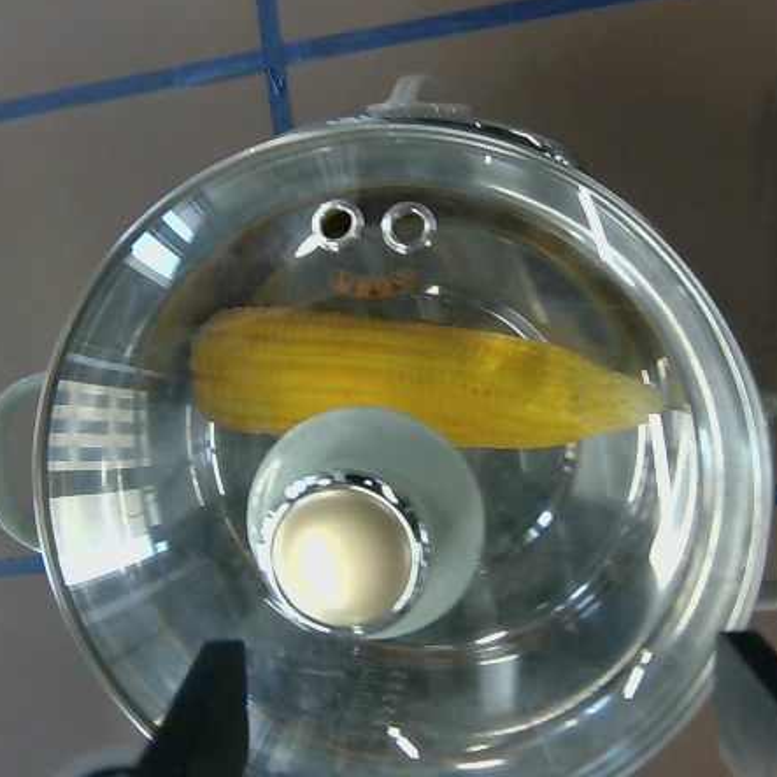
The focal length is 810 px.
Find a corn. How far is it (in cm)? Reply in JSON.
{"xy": [272, 369], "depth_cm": 31.0}
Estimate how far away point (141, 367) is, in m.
0.291
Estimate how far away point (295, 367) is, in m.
0.310
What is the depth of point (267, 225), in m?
0.283
